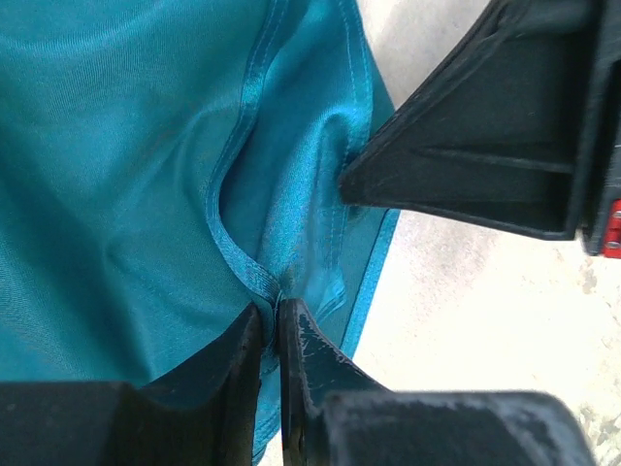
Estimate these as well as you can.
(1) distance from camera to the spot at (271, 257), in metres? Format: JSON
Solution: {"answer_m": 0.152}
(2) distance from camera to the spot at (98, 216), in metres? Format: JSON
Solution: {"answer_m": 0.169}
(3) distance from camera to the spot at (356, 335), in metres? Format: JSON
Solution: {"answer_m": 0.210}
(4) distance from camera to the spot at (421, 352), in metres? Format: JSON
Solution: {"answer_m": 0.227}
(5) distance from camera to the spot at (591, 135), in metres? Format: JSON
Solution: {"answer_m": 0.108}
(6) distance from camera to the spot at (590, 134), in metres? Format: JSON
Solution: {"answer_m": 0.108}
